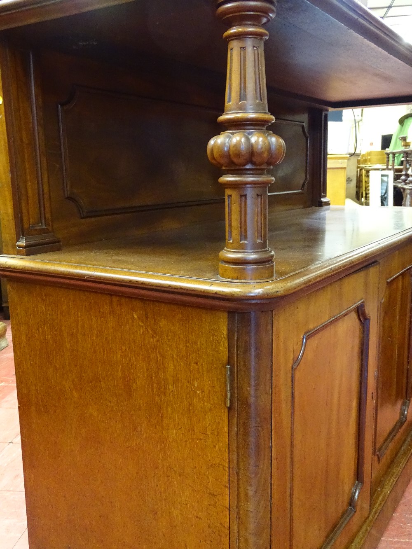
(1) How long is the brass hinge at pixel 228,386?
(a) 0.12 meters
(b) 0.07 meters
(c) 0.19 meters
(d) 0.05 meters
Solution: (b)
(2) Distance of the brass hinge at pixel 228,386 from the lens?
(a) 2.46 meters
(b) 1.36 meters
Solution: (b)
